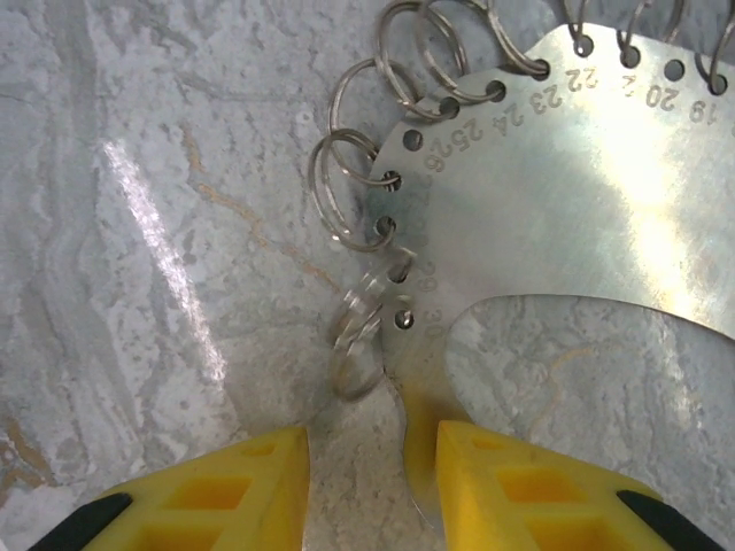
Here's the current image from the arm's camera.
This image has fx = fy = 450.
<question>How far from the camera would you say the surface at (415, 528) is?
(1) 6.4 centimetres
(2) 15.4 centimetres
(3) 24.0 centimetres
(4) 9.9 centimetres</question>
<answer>4</answer>
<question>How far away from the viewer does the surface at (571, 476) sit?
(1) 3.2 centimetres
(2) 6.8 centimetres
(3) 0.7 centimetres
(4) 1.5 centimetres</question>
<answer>2</answer>
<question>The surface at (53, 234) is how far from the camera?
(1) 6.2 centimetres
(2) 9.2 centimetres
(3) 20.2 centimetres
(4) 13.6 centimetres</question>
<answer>2</answer>
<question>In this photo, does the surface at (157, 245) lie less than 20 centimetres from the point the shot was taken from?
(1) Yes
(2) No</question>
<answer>1</answer>
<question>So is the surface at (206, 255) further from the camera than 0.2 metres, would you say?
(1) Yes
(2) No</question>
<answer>2</answer>
